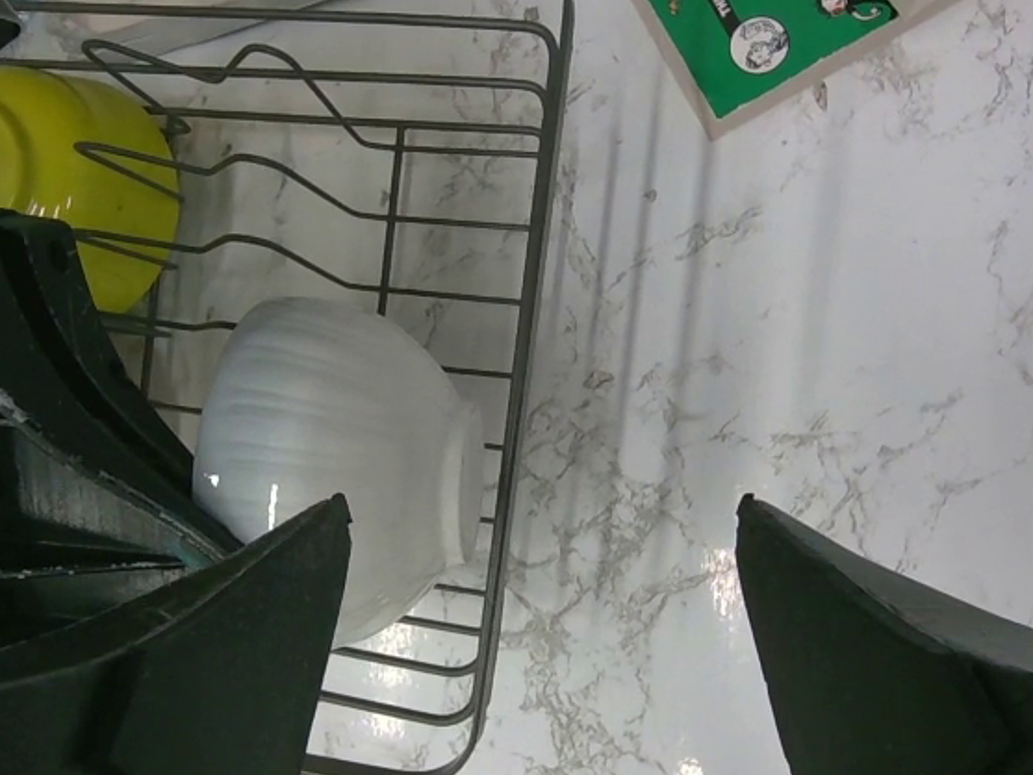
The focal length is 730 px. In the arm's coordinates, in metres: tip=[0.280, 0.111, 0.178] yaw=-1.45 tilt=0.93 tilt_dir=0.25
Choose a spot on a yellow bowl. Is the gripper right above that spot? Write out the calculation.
Yellow bowl: pixel (23, 117)
Where the gripper would land: (607, 485)
Error right in the image: about -0.214 m
Error up in the image: about 0.143 m
Image right, in the arm's axes = (cos(yaw), sin(yaw)) = (cos(-1.45), sin(-1.45)) = (0.121, -0.993)
Image up, in the arm's axes = (-sin(yaw), cos(yaw)) = (0.993, 0.121)
Move = error right * image right + error up * image up = -0.214 * (0.121, -0.993) + 0.143 * (0.993, 0.121) = (0.116, 0.230) m
Target = tip + move = (0.280, 0.111) + (0.116, 0.230) = (0.396, 0.341) m
Distance to move = sqrt(0.116^2 + 0.230^2) = 0.258 m
Lined up (within 0.02 m)? 0.258 >= 0.02, so no
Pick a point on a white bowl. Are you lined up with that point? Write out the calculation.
White bowl: pixel (303, 423)
Where the gripper would land: (607, 485)
Error right in the image: about -0.070 m
Error up in the image: about 0.022 m
Image right, in the arm's axes = (cos(yaw), sin(yaw)) = (cos(-1.45), sin(-1.45)) = (0.121, -0.993)
Image up, in the arm's axes = (-sin(yaw), cos(yaw)) = (0.993, 0.121)
Move = error right * image right + error up * image up = -0.070 * (0.121, -0.993) + 0.022 * (0.993, 0.121) = (0.013, 0.072) m
Target = tip + move = (0.280, 0.111) + (0.013, 0.072) = (0.293, 0.183) m
Distance to move = sqrt(0.013^2 + 0.072^2) = 0.073 m
Lined up (within 0.02 m)? 0.073 >= 0.02, so no
